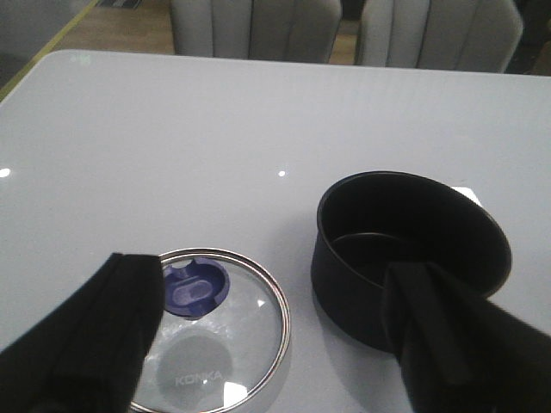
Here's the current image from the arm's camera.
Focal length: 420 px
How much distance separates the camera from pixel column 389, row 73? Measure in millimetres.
It's about 872 millimetres away.
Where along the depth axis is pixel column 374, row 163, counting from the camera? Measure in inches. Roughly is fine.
Roughly 24 inches from the viewpoint.
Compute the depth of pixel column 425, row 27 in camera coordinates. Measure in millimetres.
1270 millimetres, roughly.
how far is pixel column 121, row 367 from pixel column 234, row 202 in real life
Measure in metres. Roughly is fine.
That's roughly 0.44 metres.
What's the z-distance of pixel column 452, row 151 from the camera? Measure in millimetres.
Close to 655 millimetres.
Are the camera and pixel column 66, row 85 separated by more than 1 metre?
no
